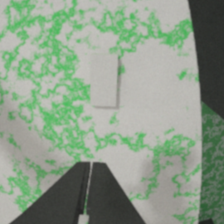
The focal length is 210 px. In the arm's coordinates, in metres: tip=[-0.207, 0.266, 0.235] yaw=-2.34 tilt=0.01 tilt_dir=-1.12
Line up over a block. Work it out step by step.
Block: pixel (104, 79)
Spot straight below the gripper: (105, 77)
Gap right in the picture ≈ -0.003 m
Gap up in the picture ≈ -0.003 m
Picture right, in the arm's axes = (cos(yaw), sin(yaw)) = (cos(-2.34), sin(-2.34)) = (-0.696, -0.718)
Picture up, in the arm's axes = (-sin(yaw), cos(yaw)) = (0.718, -0.696)
Move = gap right * picture right + gap up * picture up = -0.003 * (-0.696, -0.718) + (-0.003) * (0.718, -0.696) = (0.000, 0.004) m
New position = tip + move = (-0.207, 0.266) + (0.000, 0.004) = (-0.207, 0.270) m
Length of the move = sqrt(0.000^2 + 0.004^2) = 0.004 m
Already lined up (within 0.02 m)? 0.004 < 0.02, so yes
